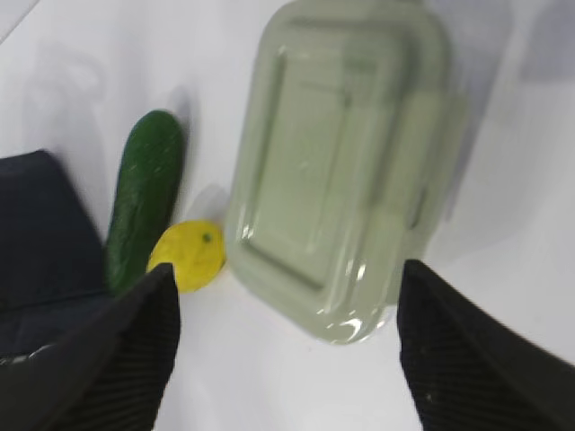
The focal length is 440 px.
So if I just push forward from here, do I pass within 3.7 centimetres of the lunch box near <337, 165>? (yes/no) yes
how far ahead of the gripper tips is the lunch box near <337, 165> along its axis 7.3 centimetres
